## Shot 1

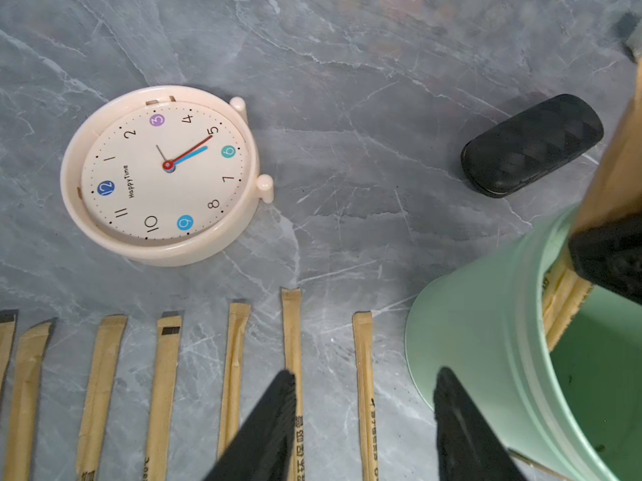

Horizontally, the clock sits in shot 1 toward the left.
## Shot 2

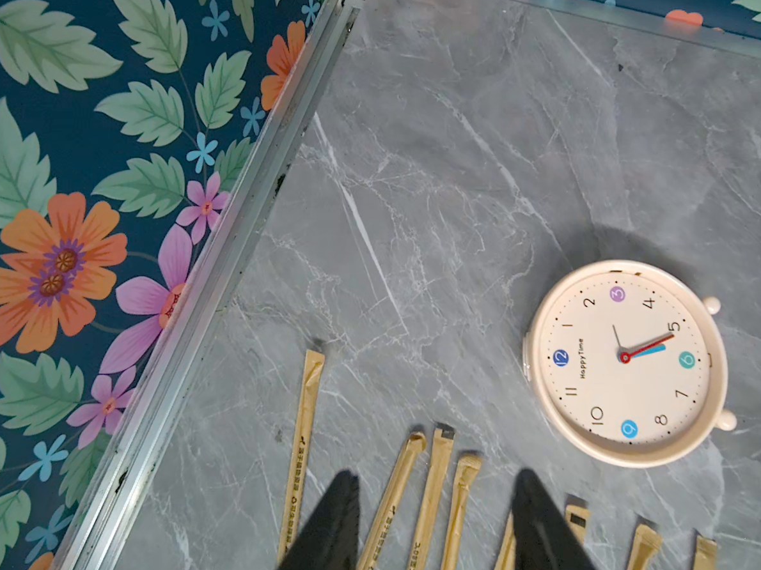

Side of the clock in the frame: right.
